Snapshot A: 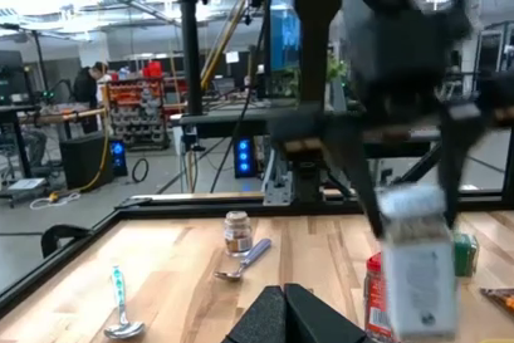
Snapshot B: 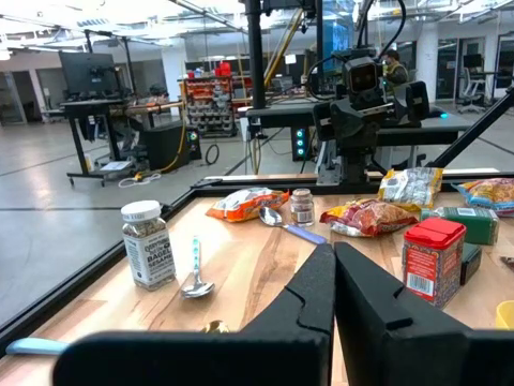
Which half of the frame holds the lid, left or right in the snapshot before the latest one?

right

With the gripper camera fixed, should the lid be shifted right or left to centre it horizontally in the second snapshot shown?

right

